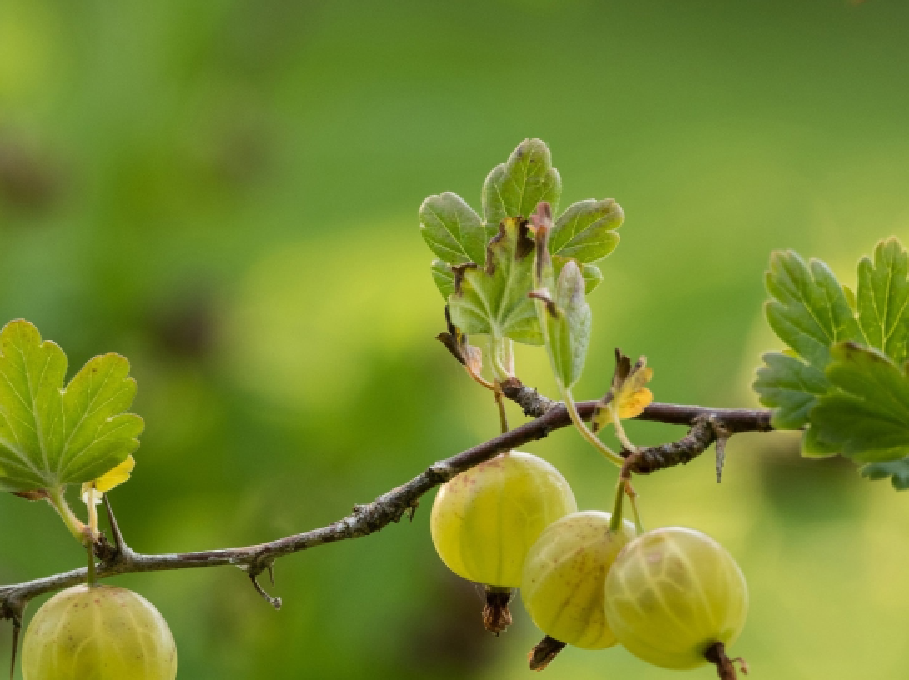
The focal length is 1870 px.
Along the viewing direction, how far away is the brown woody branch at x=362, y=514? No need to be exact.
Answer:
It's about 19 cm away.
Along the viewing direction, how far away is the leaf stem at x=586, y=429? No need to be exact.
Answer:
It's about 19 cm away.
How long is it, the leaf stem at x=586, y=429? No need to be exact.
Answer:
close to 1 cm
